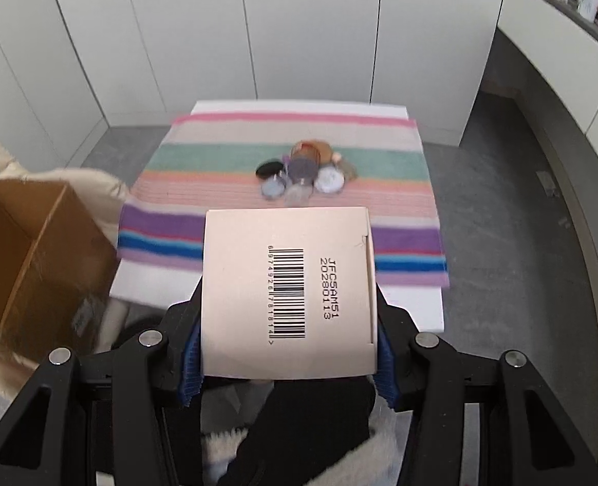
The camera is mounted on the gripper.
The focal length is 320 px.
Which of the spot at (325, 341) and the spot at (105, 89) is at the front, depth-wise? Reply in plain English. the spot at (325, 341)
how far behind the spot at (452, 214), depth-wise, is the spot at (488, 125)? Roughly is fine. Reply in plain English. That's about 25 centimetres.
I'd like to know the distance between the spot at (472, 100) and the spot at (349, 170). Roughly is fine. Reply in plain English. Best guess: 86 centimetres.
